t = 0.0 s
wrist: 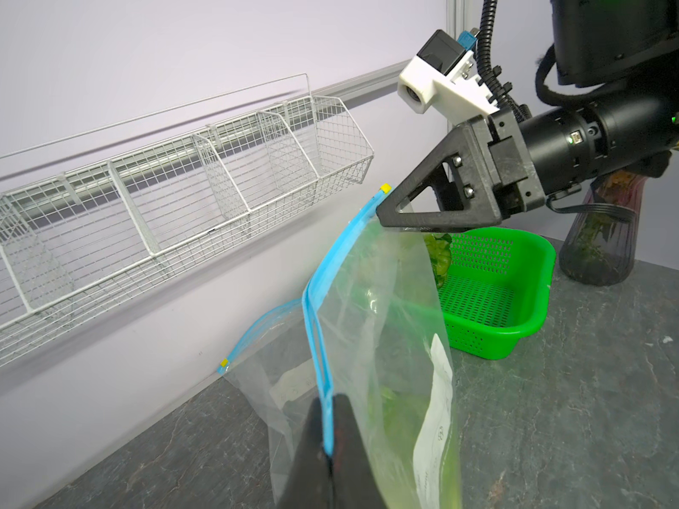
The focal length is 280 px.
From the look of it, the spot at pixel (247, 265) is 56.8 cm from the camera.
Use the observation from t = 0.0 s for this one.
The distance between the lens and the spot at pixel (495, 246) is 58.4 cm.
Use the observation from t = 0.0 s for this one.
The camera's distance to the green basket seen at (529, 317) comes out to 42.2 cm.
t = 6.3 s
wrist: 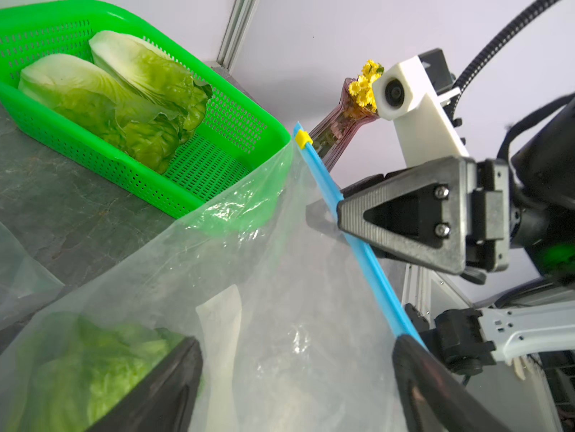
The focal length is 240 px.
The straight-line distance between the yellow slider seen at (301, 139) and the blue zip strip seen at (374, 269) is 10.0 cm.
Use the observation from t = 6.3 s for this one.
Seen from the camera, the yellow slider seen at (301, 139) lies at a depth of 17.7 cm.
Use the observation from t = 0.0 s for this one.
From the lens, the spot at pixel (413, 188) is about 20.3 cm away.
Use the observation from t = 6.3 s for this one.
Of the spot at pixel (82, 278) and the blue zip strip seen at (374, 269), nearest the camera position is the blue zip strip seen at (374, 269).
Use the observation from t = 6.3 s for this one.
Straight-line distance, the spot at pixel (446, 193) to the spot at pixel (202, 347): 26.6 cm.
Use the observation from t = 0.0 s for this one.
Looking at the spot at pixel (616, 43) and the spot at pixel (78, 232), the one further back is the spot at pixel (78, 232).
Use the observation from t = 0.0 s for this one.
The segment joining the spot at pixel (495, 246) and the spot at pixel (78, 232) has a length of 69.9 cm.
